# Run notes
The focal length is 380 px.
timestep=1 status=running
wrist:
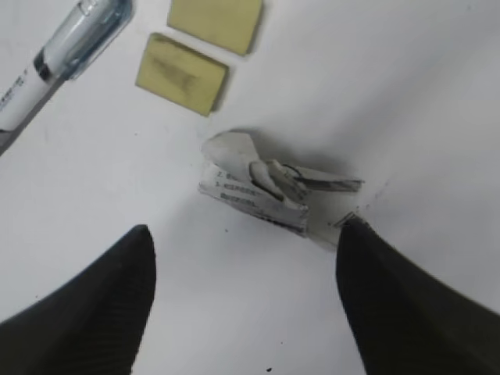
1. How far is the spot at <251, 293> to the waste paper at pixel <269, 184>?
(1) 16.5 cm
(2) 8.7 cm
(2)
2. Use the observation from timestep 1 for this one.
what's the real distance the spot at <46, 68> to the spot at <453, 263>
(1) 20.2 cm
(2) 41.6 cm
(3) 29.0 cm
(1)
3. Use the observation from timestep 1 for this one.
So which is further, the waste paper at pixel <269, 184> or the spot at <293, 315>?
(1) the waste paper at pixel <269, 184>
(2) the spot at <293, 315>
(2)
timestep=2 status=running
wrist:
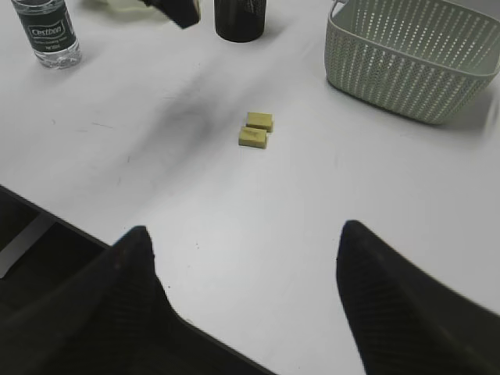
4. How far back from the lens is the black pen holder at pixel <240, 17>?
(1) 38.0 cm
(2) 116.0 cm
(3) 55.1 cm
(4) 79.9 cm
(3)
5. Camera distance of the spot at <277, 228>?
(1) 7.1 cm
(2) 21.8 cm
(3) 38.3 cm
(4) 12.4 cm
(3)
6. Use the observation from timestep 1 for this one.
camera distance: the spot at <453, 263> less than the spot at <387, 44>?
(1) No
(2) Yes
(1)
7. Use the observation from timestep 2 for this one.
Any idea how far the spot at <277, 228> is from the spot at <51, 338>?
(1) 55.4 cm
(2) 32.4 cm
(2)
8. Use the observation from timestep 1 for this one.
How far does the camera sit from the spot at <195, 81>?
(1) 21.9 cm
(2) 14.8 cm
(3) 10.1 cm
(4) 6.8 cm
(2)
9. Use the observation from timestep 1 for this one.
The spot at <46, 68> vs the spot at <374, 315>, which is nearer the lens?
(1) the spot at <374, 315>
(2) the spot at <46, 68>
(1)
